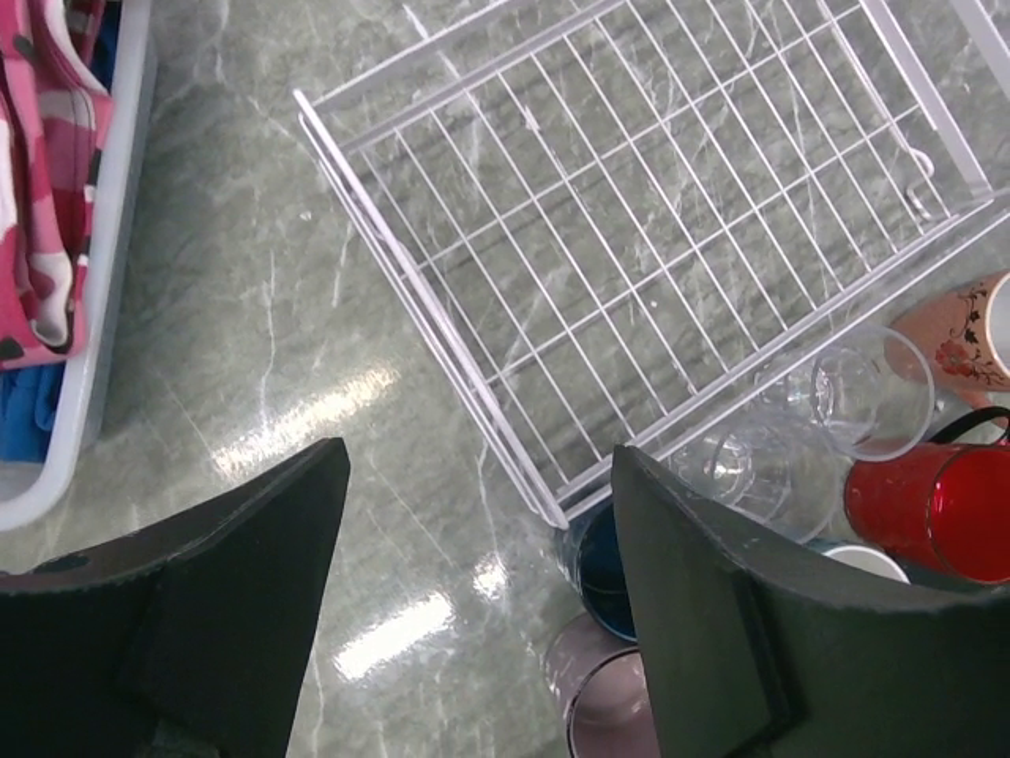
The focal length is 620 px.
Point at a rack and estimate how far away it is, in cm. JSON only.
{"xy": [616, 201], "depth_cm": 45.9}
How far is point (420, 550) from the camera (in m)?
0.426
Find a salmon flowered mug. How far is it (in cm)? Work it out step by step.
Location: (958, 327)
Edge pixels: (948, 293), (989, 390)
Span in the image = √((989 − 948)² + (390 − 293)²) = 105 px
Real span ≈ 7.1 cm
Distance from the camera = focal length × real span ÷ span in the image = 620 × 7.1 ÷ 105 = 41.9 cm
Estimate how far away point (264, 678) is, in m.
0.101
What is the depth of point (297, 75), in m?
0.435
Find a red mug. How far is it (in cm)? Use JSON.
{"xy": [927, 521], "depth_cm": 38.3}
